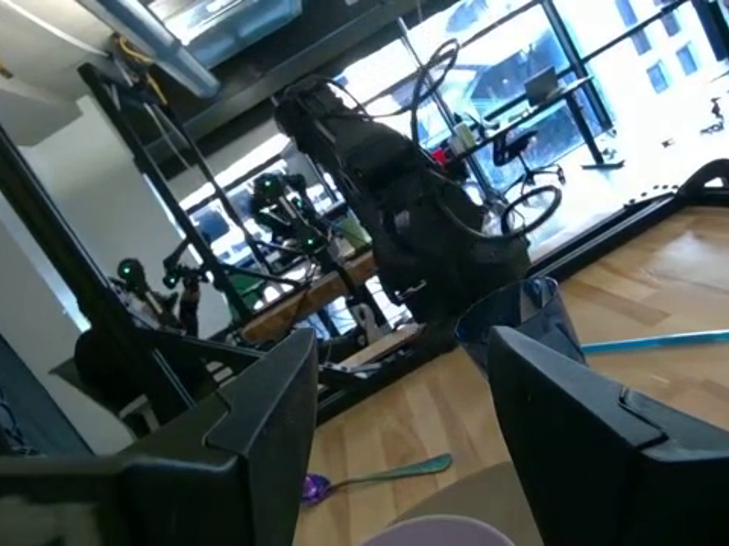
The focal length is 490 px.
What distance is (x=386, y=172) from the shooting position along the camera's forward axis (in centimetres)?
49.1

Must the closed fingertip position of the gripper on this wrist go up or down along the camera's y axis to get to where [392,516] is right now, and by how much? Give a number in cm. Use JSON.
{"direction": "down", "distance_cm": 18.8}

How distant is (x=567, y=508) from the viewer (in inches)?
2.95

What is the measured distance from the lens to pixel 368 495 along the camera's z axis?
1.522 ft

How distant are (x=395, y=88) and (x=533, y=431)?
4.53 m

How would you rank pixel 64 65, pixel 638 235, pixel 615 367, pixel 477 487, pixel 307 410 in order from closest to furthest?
1. pixel 307 410
2. pixel 477 487
3. pixel 615 367
4. pixel 638 235
5. pixel 64 65

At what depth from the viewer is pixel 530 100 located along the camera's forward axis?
4076 millimetres

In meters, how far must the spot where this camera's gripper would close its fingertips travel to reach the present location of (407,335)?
0.65

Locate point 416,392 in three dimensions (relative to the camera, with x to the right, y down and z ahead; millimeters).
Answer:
(64, 144, 600)

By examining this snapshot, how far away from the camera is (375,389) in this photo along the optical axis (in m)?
0.66

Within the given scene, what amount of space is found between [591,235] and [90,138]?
151.69 inches

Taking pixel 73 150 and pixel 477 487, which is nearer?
pixel 477 487

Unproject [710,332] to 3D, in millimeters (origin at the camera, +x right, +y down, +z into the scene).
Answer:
(281, 49, 398)

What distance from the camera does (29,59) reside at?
9.988 ft

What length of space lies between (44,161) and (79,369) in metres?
2.34

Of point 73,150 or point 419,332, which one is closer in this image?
point 419,332

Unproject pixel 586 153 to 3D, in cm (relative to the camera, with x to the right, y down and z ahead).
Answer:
(188.1, -100.8, 413.9)

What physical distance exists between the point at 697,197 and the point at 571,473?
0.69 m

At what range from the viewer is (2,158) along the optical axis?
0.58 m

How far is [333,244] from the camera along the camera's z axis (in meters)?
1.75

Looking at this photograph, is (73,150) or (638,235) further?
(73,150)

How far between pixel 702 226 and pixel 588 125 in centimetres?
410.8

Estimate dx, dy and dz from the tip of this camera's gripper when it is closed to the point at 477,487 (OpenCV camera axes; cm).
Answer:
(7.9, 15.3, 28.3)

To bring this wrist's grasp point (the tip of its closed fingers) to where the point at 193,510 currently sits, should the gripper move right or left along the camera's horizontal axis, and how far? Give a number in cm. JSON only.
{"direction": "left", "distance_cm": 2.7}

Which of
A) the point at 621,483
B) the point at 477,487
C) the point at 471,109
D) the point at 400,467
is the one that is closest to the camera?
the point at 621,483

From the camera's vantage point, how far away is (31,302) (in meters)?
3.38
